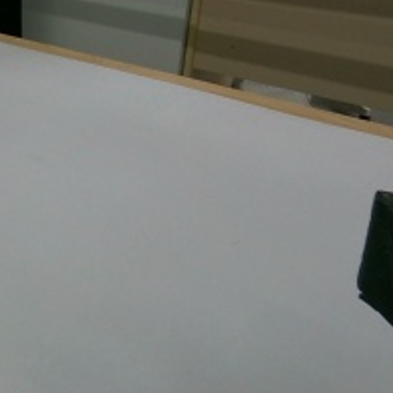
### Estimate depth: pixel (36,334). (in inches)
7.0 in

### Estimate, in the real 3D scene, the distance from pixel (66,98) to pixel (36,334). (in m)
0.273 m

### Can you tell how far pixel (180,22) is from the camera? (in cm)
148.9 cm

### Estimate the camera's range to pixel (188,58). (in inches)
61.7 in

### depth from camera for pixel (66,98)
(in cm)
39.8 cm

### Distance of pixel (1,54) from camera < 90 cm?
yes

